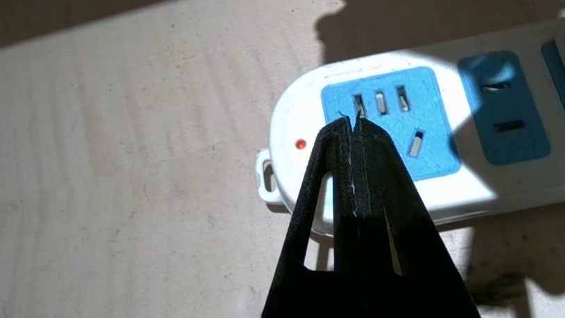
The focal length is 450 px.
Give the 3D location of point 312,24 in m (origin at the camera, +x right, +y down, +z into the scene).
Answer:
(0.012, -0.057, 0.190)

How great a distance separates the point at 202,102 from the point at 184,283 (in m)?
0.07

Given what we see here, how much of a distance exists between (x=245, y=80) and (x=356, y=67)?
6.8 cm

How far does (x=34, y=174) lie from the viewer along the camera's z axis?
195 millimetres

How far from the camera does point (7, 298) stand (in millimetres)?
180

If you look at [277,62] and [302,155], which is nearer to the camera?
[302,155]

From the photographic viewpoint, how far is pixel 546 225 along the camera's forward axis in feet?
0.48

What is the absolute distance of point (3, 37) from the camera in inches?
8.82

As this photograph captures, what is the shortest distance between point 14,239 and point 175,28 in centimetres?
11.0

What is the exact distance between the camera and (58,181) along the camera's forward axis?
0.19 m

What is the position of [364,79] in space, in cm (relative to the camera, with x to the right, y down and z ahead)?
(2.3, -2.3, 12.9)

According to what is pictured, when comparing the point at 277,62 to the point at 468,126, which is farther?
the point at 277,62

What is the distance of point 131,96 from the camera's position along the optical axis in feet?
0.65

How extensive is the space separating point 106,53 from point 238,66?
0.06 meters

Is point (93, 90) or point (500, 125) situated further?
point (93, 90)

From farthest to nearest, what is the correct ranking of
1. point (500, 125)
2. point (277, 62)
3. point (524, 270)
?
point (277, 62)
point (524, 270)
point (500, 125)

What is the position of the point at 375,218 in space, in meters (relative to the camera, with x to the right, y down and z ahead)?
(0.018, 0.012, 0.090)

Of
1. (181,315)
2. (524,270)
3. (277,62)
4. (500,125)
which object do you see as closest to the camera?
(500,125)

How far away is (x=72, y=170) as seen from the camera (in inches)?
7.55

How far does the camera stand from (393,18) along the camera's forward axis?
0.18 m

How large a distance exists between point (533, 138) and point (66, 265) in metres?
0.17

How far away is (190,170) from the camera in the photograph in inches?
7.10

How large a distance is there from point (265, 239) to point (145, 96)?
0.08 meters
